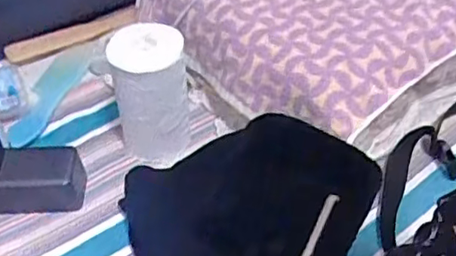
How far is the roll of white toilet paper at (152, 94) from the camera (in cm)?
66.5
